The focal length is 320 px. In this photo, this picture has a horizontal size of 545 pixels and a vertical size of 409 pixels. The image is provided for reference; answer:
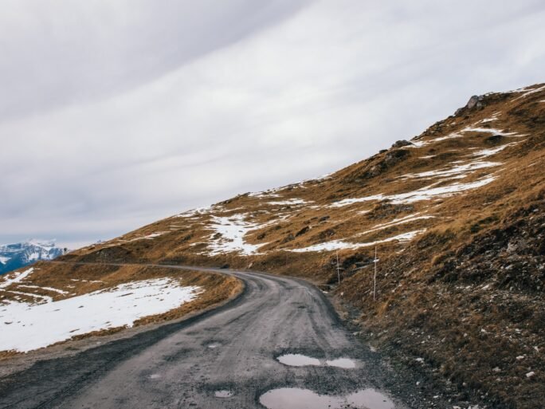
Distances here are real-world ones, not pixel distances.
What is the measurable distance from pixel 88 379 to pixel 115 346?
4057 mm

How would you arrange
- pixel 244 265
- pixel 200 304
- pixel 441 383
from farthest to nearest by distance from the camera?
pixel 244 265, pixel 200 304, pixel 441 383

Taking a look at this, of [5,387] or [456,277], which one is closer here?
[5,387]

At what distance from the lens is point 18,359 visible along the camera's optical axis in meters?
13.1

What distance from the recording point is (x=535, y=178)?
28.3 metres

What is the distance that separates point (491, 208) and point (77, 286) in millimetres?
86330

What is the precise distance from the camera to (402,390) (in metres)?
9.31

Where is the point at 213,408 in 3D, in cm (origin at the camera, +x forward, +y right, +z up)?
(826, -151, -524)

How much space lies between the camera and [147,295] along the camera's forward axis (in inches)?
1645

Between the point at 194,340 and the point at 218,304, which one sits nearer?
the point at 194,340

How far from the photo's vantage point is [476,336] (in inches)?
407

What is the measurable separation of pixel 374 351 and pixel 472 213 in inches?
753

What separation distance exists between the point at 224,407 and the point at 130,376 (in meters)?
4.08

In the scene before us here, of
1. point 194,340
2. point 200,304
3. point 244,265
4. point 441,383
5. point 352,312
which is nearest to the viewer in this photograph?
point 441,383

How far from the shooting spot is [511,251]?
46.6 ft

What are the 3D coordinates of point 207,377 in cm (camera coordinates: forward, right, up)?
(1032, -209, -555)

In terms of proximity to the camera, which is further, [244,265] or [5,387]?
[244,265]

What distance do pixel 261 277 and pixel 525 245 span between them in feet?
114

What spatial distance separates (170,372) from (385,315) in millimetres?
10778

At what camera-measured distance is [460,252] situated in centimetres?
1732

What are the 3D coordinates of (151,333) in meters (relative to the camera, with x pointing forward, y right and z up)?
(16.46, -6.20, -6.63)

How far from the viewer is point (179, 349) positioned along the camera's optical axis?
530 inches

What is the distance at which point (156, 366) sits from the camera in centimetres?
1142
